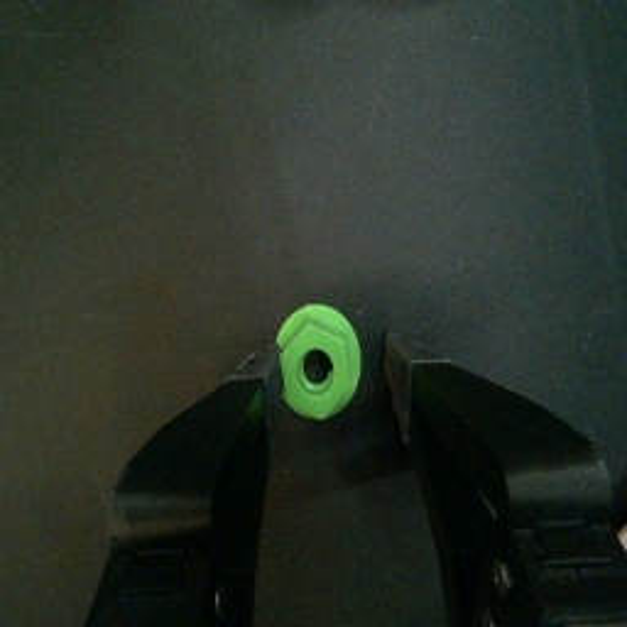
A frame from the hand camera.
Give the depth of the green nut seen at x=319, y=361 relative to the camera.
13.6 centimetres
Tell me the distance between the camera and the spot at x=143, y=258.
13.7 centimetres
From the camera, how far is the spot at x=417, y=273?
13.7 centimetres
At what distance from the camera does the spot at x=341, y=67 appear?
13.3 centimetres
